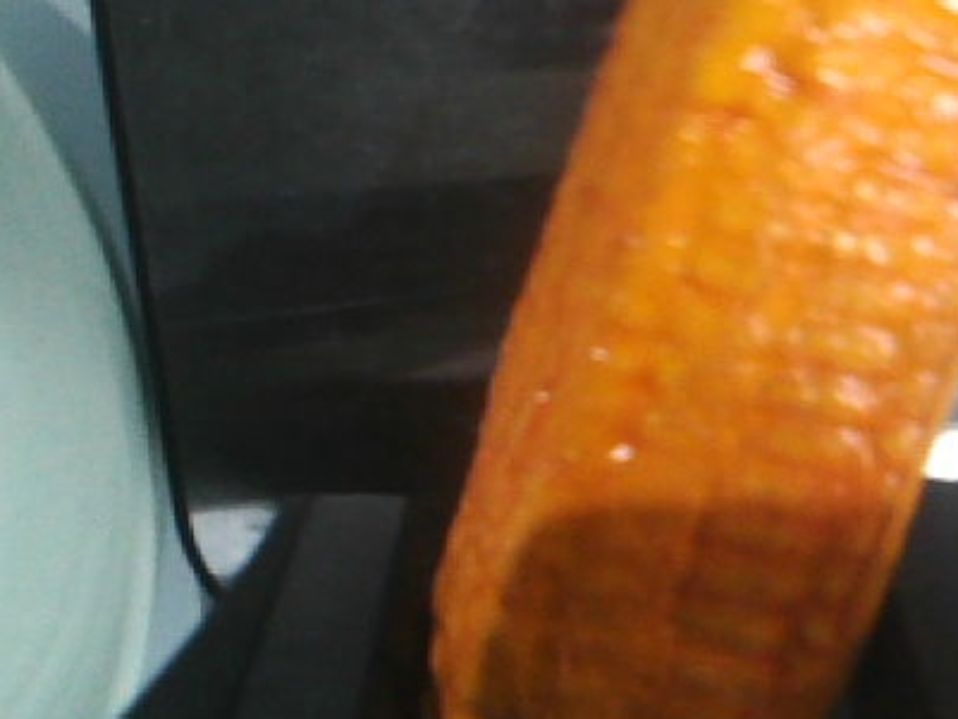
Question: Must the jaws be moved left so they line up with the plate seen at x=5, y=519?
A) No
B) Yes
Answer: B

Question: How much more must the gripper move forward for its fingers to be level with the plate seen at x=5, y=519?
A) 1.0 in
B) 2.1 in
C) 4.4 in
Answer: B

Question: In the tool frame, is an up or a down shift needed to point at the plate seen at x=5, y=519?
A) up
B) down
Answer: B

